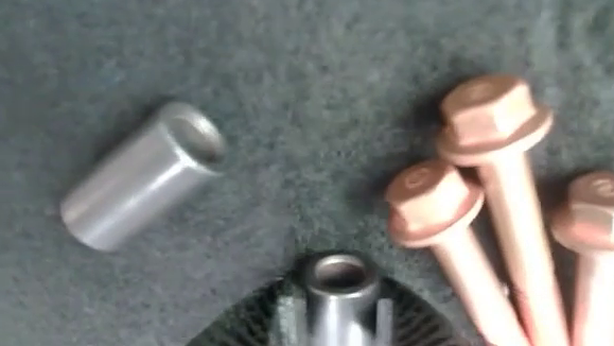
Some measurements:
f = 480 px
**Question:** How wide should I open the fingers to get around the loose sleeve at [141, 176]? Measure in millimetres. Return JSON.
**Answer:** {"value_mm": 19}

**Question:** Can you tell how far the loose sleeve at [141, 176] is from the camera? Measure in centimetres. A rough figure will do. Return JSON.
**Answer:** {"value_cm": 12}

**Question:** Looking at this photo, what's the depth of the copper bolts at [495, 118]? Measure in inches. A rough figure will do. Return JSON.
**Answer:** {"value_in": 4}

